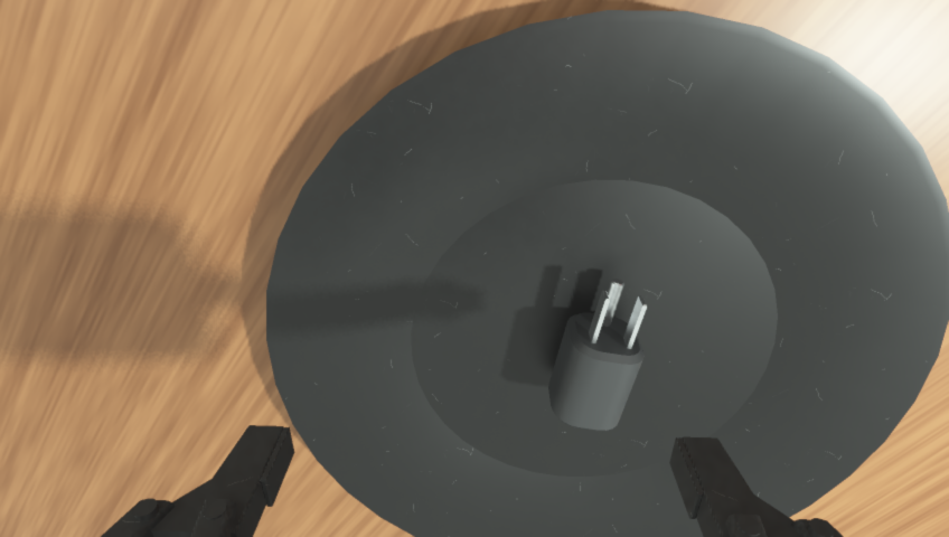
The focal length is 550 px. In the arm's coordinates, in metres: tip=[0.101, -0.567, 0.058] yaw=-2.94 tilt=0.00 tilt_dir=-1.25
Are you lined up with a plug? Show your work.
Plug: pixel (597, 364)
Where the gripper would land: (484, 298)
Gap right in the image ≈ 0.039 m
Gap up in the image ≈ -0.007 m
Image right, in the arm's axes = (cos(yaw), sin(yaw)) = (cos(-2.94), sin(-2.94)) = (-0.980, -0.200)
Image up, in the arm's axes = (-sin(yaw), cos(yaw)) = (0.200, -0.980)
Move = gap right × image right + gap up × image up = 0.039 × (-0.980, -0.200) + (-0.007) × (0.200, -0.980) = (-0.040, -0.001) m
Goal = tip + move = (0.101, -0.567) + (-0.040, -0.001) = (0.061, -0.568) m
Distance to move = √((-0.040)² + (-0.001)²) = 0.040 m
Lined up (within 0.02 m)? 0.040 ≥ 0.02, so no
